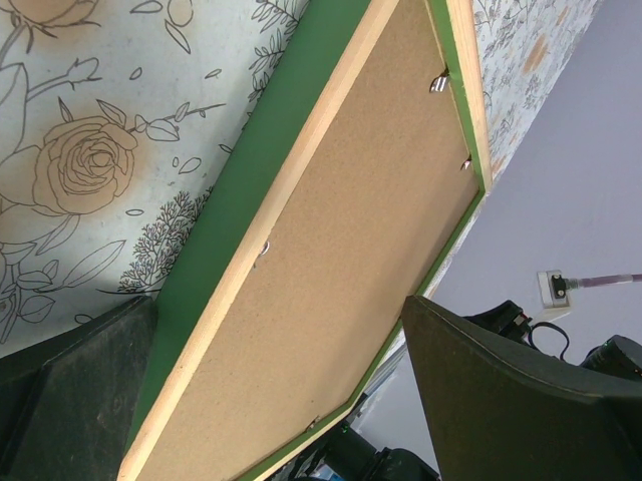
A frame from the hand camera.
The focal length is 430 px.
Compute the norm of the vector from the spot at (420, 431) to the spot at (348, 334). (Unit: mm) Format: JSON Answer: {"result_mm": 664}
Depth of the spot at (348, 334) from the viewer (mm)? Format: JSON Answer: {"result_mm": 358}
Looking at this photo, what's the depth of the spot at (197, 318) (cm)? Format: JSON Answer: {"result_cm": 13.9}
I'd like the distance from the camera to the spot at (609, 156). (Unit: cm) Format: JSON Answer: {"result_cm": 67.6}
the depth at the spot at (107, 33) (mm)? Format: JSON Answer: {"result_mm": 89}
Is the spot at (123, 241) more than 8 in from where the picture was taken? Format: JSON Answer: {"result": false}
